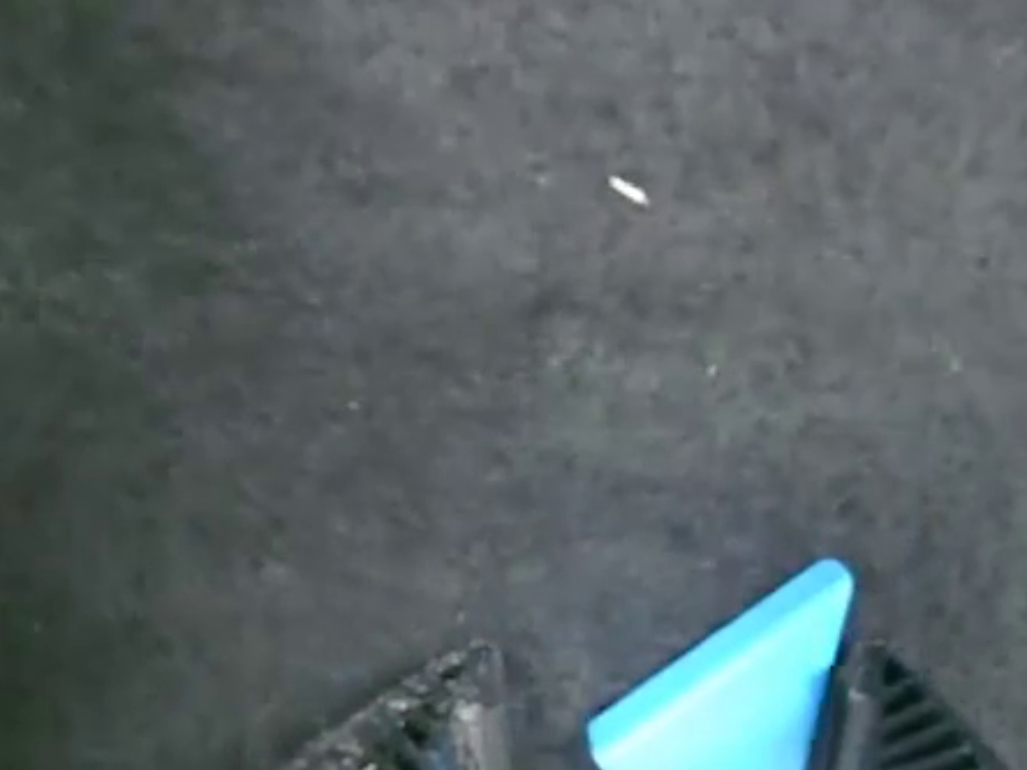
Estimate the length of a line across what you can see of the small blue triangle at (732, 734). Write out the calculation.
Real size ≈ 2.5 cm
Opposite edges: (612, 703), (809, 755)
Size in the image = sqrt((809 - 612)^2 + (755 - 703)^2) = 204 px
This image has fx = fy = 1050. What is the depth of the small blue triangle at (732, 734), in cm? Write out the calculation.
Depth = focal length * real size / size in the image = 1050 * 2.5 / 204 = 12.9 cm
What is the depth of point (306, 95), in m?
0.099
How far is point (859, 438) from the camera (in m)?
0.118
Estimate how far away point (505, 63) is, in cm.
10.0
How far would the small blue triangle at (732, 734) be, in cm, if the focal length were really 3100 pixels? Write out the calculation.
Depth = focal length * real size / size in the image = 3100 * 2.5 / 204 = 38.0 cm
